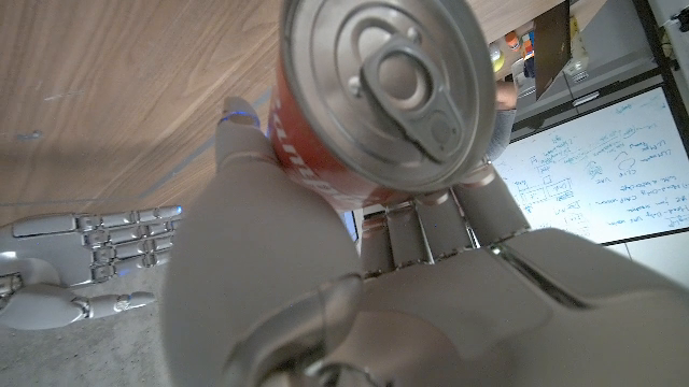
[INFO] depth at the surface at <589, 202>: 1.564 meters
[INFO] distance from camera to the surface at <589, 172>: 1.548 meters
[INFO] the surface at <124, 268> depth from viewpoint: 0.318 meters
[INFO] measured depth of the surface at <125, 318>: 0.704 meters
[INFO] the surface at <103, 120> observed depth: 0.322 meters
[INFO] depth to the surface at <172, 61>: 0.271 meters
